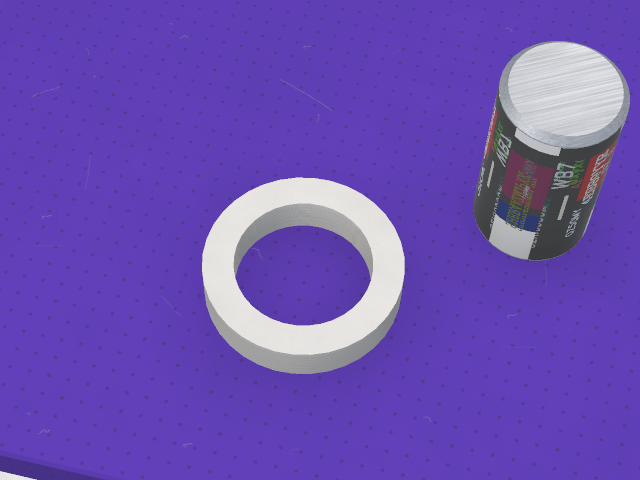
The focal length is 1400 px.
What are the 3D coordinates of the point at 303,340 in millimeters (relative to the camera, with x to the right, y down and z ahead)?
(-9, 53, 738)

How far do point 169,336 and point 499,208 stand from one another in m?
0.192

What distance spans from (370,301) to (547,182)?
0.373 feet

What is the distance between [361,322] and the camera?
744mm

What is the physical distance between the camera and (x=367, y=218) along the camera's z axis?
0.777m

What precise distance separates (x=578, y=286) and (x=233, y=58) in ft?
0.828

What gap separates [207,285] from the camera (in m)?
0.754

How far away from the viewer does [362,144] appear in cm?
83.0

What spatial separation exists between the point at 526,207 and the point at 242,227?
0.155 m

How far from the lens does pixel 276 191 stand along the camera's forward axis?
2.573 ft

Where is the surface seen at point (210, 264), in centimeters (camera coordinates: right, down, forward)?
(-5.9, 1.3, 76.0)

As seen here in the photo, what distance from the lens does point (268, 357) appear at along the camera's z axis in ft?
2.442

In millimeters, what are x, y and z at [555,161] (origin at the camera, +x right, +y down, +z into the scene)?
(118, -39, 701)

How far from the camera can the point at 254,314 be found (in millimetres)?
745

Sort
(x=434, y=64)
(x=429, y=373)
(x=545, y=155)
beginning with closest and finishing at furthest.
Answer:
1. (x=545, y=155)
2. (x=429, y=373)
3. (x=434, y=64)

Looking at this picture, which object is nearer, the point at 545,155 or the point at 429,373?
the point at 545,155

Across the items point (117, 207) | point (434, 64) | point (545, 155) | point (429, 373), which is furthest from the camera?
point (434, 64)

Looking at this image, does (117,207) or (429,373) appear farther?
(117,207)

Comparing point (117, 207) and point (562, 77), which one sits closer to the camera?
point (562, 77)

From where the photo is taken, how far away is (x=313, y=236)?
2.618ft

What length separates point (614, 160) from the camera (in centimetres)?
82.8

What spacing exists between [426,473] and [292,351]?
0.309 ft
